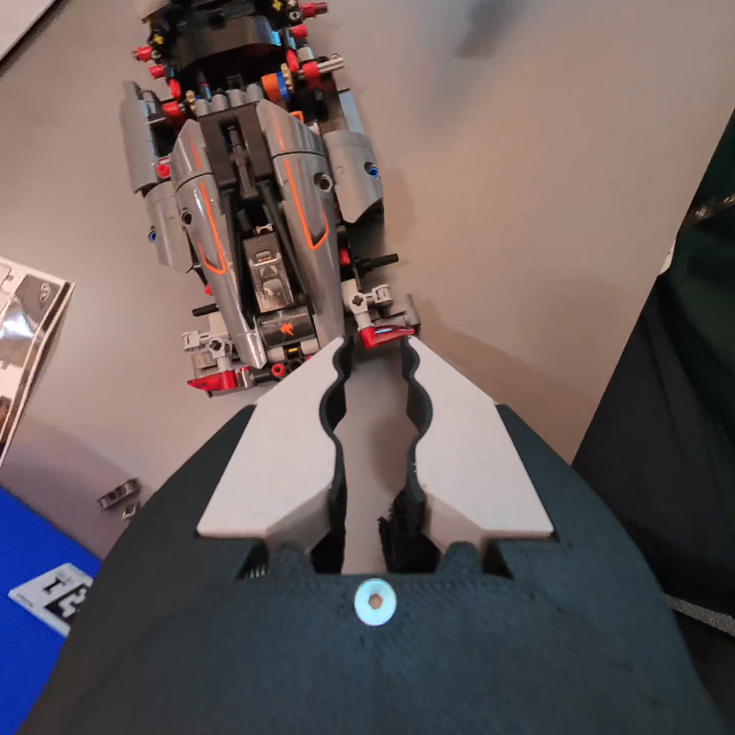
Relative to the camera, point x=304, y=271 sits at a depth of 15.0 centimetres.
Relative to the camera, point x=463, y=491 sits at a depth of 6.9 centimetres.
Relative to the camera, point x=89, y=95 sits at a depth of 22.6 centimetres.
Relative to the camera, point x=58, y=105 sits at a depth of 22.7 centimetres.
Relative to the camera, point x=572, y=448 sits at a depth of 18.1 centimetres.
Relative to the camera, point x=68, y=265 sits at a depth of 21.7 centimetres.
